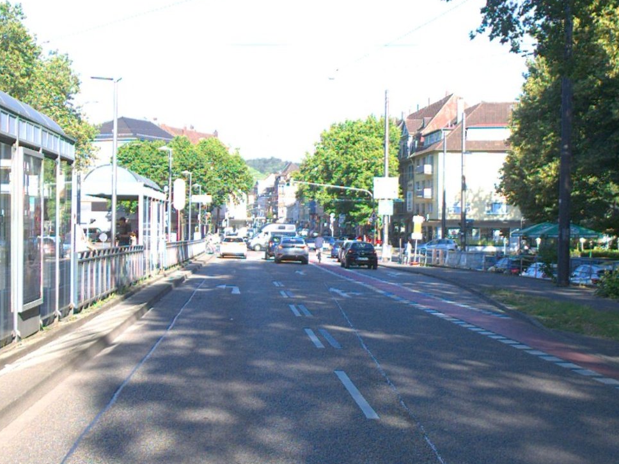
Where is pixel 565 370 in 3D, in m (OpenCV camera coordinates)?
(3.11, 1.61, 12.67)

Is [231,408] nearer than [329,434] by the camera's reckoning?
No

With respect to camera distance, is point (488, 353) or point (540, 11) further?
point (540, 11)

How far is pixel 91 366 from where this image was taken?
39.5 ft

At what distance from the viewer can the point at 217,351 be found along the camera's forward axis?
537 inches

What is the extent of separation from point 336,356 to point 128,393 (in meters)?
4.02

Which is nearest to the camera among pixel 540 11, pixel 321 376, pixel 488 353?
pixel 321 376

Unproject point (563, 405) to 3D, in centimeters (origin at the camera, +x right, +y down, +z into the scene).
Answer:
(240, 158, 989)

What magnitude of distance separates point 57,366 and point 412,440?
442 cm

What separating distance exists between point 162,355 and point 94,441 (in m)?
5.58

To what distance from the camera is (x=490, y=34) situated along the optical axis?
26.0m

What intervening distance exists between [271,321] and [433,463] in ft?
37.3

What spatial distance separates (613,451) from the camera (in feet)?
25.6

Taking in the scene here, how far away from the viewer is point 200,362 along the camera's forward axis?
12485 mm

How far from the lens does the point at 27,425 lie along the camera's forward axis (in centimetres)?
817

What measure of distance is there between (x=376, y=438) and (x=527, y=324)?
11646 millimetres

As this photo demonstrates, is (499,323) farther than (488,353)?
Yes

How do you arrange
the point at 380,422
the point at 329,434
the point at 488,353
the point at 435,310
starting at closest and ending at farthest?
the point at 329,434 < the point at 380,422 < the point at 488,353 < the point at 435,310

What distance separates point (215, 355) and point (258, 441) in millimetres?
5587

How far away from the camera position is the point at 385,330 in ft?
57.2

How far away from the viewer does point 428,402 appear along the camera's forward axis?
9806 millimetres

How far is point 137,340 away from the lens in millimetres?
14829

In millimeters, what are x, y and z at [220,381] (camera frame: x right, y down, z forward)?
(-947, 1515, 10916)
